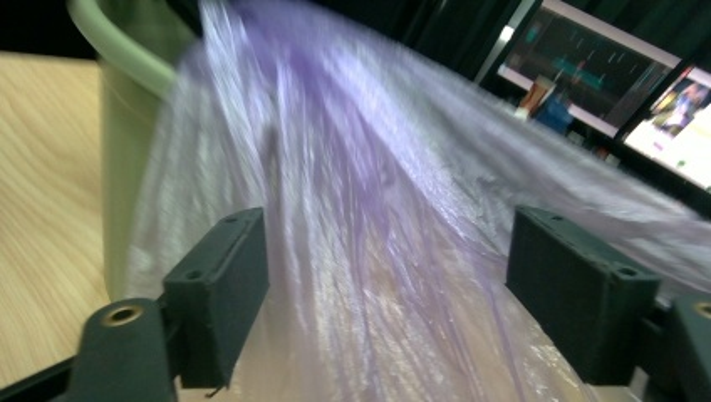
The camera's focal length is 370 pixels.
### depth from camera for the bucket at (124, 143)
17.7 centimeters.

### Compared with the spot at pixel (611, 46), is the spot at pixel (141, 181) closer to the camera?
Yep.

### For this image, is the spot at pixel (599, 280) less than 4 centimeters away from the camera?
Nope.

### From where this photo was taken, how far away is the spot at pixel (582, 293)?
7.3 centimeters.

